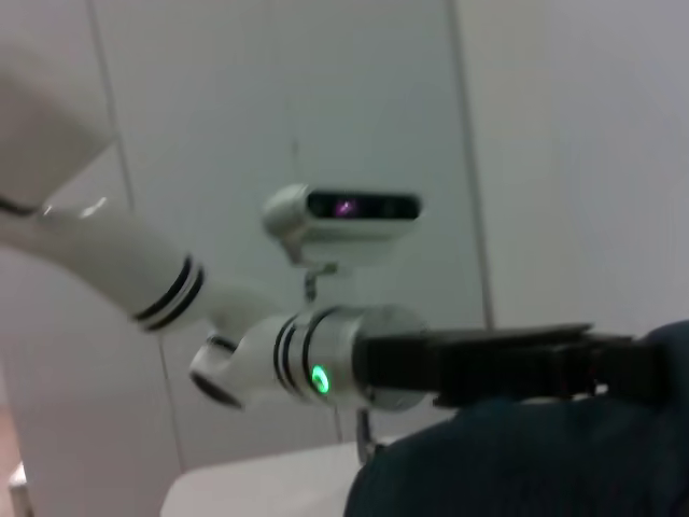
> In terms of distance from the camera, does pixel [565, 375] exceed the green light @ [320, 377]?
no
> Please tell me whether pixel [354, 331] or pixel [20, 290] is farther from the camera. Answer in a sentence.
Pixel [20, 290] is more distant.
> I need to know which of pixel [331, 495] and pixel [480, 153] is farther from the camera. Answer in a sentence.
Pixel [480, 153] is farther.
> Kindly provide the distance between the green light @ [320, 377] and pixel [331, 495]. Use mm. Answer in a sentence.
It's about 313 mm.
